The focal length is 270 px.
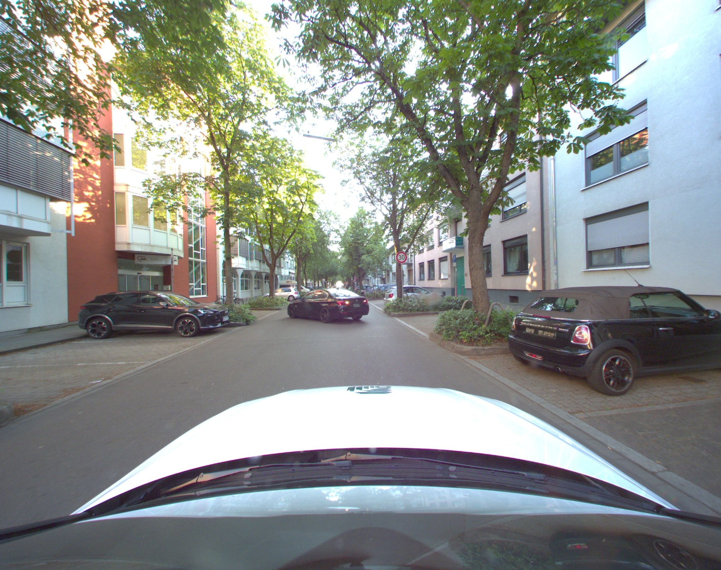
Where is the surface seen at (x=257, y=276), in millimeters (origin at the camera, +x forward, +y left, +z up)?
(36058, 14443, 860)

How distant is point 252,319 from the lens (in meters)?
12.1

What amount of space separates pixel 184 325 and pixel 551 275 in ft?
47.3

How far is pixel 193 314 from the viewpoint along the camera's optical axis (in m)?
8.89

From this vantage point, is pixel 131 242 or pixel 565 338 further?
pixel 131 242

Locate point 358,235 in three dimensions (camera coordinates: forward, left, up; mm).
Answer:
(37852, 978, 6564)

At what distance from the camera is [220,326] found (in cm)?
954

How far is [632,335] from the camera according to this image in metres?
3.75

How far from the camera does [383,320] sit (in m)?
11.9

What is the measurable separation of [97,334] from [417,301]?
12.7 m

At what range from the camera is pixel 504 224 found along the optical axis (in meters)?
14.9

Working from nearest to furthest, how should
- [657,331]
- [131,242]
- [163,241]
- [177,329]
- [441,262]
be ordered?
[657,331], [177,329], [131,242], [163,241], [441,262]

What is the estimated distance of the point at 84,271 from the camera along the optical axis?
1157 centimetres

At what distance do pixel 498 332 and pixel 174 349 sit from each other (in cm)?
824

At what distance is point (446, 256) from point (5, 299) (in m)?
23.8

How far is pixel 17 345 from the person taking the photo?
731cm

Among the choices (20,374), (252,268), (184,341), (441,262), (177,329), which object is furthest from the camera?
(252,268)

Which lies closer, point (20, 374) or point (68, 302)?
point (20, 374)

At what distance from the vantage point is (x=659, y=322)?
3872mm

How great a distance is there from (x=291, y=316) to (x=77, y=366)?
26.8 feet

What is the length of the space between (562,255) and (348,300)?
8.97 m

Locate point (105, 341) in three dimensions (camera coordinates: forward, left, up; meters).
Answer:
(8.44, 8.13, -1.78)
